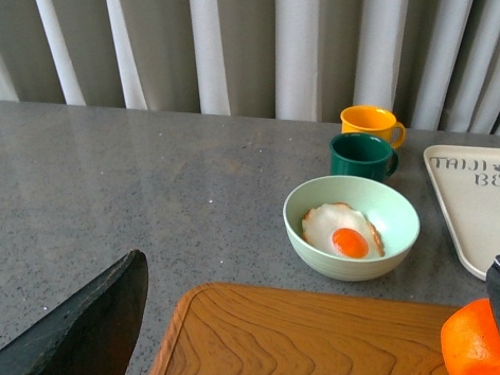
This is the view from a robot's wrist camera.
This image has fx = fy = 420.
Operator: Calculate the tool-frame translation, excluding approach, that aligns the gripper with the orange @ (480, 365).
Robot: It's 12.4 cm right and 17.4 cm down in the gripper's frame.
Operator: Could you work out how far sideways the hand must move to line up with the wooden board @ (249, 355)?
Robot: Around 2.9 cm left.
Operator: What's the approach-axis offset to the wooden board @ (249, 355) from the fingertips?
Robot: About 13.6 cm, forward only.
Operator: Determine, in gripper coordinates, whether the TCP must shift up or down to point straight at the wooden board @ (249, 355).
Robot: It's down in the gripper's frame.
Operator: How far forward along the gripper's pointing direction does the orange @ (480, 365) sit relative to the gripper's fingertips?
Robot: It's 9.7 cm.
